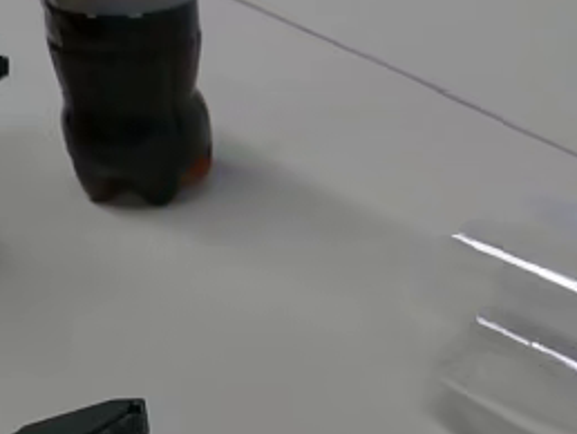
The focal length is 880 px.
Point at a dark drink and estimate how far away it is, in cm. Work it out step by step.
Location: (124, 39)
Edges: (66, 99), (195, 85)
Size in the image = sqrt((195 - 66)^2 + (99 - 85)^2) = 130 px
Actual size ≈ 4.9 cm
Depth = focal length * actual size / size in the image = 880 * 4.9 / 130 = 33.2 cm
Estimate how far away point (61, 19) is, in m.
0.312
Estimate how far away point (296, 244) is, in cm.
34.5
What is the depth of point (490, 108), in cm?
45.5
